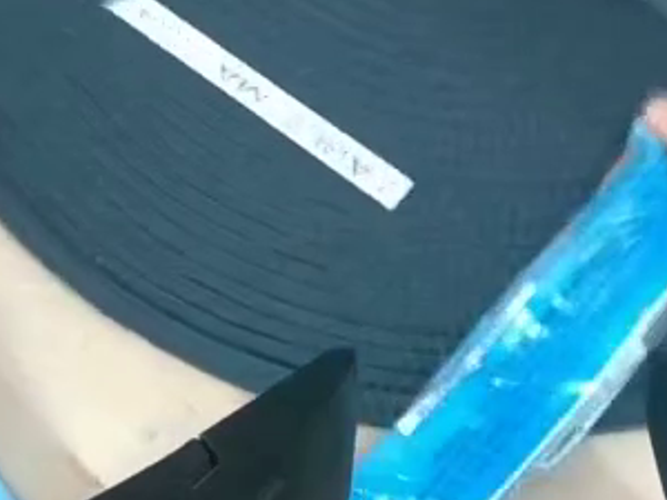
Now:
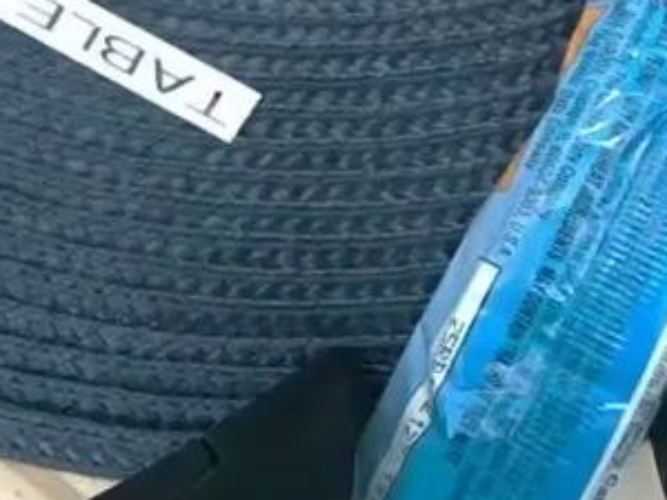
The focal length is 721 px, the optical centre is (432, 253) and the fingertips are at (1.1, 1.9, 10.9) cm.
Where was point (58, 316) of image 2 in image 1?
[275, 301]
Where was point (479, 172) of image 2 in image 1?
[539, 244]
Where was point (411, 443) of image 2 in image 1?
[465, 378]
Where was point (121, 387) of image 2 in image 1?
[303, 347]
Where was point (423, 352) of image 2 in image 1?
[485, 328]
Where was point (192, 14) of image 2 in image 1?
[379, 130]
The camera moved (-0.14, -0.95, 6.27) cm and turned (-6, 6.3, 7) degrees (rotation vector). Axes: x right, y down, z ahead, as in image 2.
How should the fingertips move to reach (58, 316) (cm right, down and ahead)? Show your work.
Match in image 1: (275, 301)
Lens distortion: small
Corrected for the turn = (275, 301) rotated by (6, -6.3, -7) degrees = (193, 250)
Parallax in x = 193 - 58 = 135 px
Pixels from centre = 193 - 432 = -239 px
Depth = (focal length * move right - pixels from centre * move ahead) / parallax = (721 * (-0.14) - (-239) * 6.27) / 135 = (-100.94 - (-1498.53)) / 135 = 1397.59 / 135 = 10.4 cm
Right of the camera = (x - centre x) * depth / focal length = (58 - 432) * 10.4 / 721 = -5.4 cm
Down from the camera = (y - centre y) * depth / focal length = (316 - 253) * 10.4 / 721 = 0.9 cm
Offset = (right, down, depth) - fingertips = (-5.4, 0.9, 10.4) - (1.1, 1.9, 10.9) = (-6.5, -1.0, -0.5) cm
Between the fingers? no
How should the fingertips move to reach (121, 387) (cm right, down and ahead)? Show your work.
Match in image 1: (303, 347)
Lens distortion: small
Corrected for the turn = (303, 347) rotated by (6, -6.3, -7) degrees = (229, 293)
Parallax in x = 229 - 121 = 108 px
Pixels from centre = 229 - 432 = -203 px
Depth = (focal length * move right - pixels from centre * move ahead) / parallax = (721 * (-0.14) - (-203) * 6.27) / 108 = (-100.94 - (-1272.81)) / 108 = 1171.87 / 108 = 10.9 cm
Right of the camera = (x - centre x) * depth / focal length = (121 - 432) * 10.9 / 721 = -4.7 cm
Down from the camera = (y - centre y) * depth / focal length = (387 - 253) * 10.9 / 721 = 2.0 cm
Offset = (right, down, depth) - fingertips = (-4.7, 2.0, 10.9) - (1.1, 1.9, 10.9) = (-5.8, 0.1, 0.0) cm
Between the fingers? no
